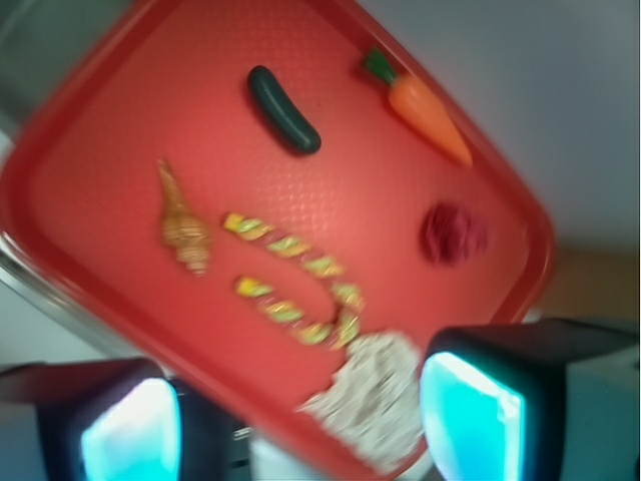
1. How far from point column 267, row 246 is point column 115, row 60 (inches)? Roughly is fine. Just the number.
6
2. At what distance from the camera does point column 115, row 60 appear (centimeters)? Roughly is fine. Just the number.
21
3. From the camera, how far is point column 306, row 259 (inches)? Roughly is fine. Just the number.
10
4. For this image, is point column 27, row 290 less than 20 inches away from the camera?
Yes.
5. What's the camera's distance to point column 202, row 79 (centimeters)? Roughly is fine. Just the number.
22
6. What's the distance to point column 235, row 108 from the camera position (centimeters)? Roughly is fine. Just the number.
23
